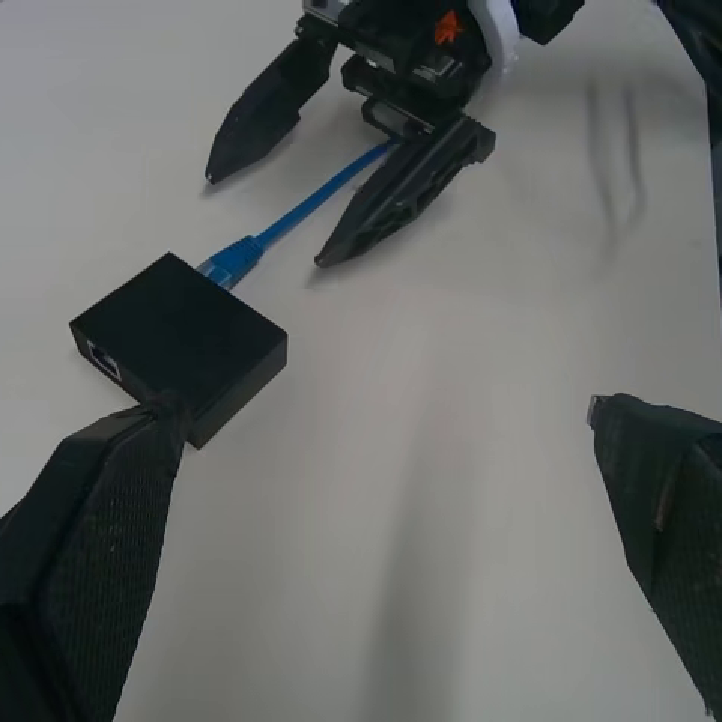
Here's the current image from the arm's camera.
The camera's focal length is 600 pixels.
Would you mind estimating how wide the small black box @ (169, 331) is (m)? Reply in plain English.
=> For the small black box @ (169, 331), the width is 0.057 metres.
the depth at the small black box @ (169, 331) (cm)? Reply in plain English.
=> The small black box @ (169, 331) appears at a camera distance of 18.9 centimetres.
